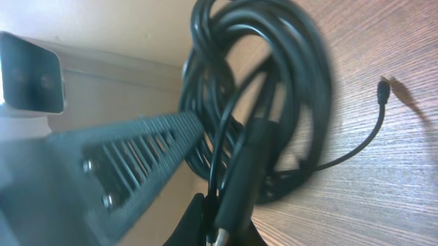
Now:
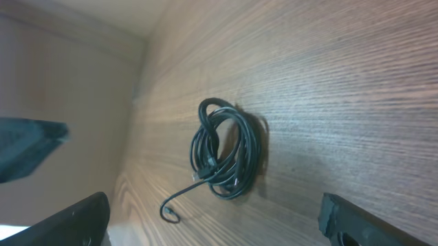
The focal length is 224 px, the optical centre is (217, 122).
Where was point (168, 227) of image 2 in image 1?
out of view
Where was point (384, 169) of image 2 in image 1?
out of view
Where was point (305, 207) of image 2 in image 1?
out of view
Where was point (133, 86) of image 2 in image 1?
hidden
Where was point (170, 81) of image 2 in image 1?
[241, 106]
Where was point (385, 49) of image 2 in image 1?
out of view
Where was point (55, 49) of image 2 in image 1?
[125, 95]
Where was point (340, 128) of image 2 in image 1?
out of view
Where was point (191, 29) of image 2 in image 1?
[259, 47]
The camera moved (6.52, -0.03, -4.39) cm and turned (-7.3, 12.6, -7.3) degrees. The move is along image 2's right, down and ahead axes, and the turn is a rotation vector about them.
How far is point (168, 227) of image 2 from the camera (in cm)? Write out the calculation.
In image 1: out of view, so can't triangulate
Depth ≈ 37.8 cm
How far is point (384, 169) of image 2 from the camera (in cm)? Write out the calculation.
In image 1: out of view, so can't triangulate
Depth ≈ 13.3 cm
